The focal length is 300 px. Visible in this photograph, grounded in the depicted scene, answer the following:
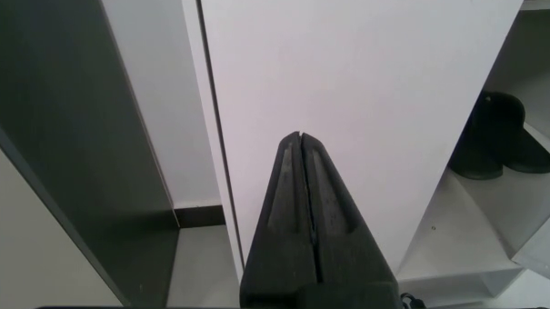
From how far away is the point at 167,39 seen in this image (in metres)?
0.477

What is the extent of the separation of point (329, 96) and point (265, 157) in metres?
0.084

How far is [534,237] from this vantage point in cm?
45.7

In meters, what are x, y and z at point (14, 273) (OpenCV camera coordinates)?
(-0.331, 0.150, 0.372)

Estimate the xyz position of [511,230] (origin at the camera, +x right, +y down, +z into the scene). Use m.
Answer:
(0.406, 0.130, 0.498)

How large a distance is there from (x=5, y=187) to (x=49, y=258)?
12.2 centimetres

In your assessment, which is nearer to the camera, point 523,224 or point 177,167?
point 523,224

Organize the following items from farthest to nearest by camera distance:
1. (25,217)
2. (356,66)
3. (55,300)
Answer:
(55,300)
(25,217)
(356,66)

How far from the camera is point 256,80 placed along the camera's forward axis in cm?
23.5

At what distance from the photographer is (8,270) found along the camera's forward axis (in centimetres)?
36.9

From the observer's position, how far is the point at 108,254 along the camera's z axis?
0.404 m

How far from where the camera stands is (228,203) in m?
0.328

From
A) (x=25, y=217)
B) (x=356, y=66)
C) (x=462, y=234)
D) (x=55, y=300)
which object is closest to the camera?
(x=356, y=66)

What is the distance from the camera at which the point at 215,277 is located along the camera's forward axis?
64.3cm

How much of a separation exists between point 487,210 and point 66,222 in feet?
2.213

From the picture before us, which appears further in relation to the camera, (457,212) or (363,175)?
(457,212)

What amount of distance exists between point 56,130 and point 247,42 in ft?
0.817

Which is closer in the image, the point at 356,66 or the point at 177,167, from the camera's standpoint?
the point at 356,66

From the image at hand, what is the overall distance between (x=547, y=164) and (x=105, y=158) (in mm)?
592

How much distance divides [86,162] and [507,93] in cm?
65.3

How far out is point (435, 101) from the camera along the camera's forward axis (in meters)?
0.262

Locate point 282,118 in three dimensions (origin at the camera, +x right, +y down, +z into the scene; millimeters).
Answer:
(7, -31, 260)

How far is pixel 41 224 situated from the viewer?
32.3 centimetres
